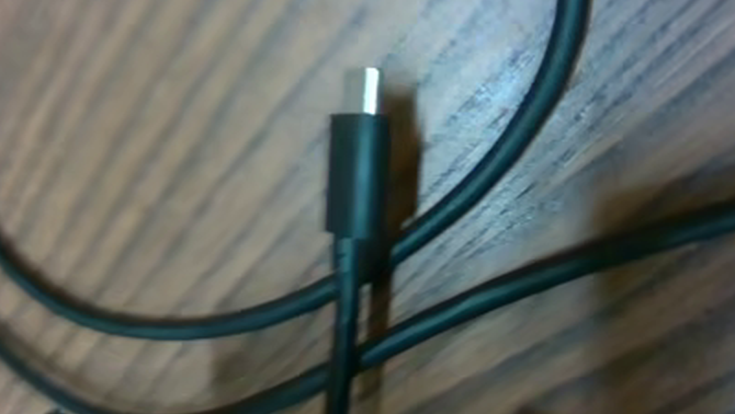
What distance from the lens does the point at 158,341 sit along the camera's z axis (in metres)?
0.134

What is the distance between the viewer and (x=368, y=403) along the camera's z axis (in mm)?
118

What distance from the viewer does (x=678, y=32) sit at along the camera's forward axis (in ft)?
0.324

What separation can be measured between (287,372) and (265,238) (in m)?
0.029

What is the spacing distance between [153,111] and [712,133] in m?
0.107

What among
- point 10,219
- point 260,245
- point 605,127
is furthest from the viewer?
point 10,219

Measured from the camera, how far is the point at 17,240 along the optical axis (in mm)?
149

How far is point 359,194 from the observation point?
3.86 inches

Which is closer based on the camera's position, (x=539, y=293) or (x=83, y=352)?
(x=539, y=293)

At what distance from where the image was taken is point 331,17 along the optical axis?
0.117 m

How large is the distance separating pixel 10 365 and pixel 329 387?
98mm

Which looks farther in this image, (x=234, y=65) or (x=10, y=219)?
(x=10, y=219)

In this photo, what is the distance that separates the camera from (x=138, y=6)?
0.132 metres

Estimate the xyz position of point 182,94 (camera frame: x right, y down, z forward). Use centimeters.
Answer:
(-4.1, -2.5, 12.9)

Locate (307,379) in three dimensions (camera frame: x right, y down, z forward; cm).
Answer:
(-1.2, 3.5, 11.9)

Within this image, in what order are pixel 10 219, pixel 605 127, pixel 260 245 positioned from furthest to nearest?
pixel 10 219 > pixel 260 245 > pixel 605 127

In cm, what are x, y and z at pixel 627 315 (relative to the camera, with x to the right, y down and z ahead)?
(4.2, 1.8, 10.2)

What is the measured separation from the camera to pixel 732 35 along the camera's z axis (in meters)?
0.097

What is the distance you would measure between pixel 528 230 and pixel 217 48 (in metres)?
0.073

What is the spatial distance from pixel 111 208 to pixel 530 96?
0.096 meters

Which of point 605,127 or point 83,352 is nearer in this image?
point 605,127

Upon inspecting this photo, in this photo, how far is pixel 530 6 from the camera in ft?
0.346
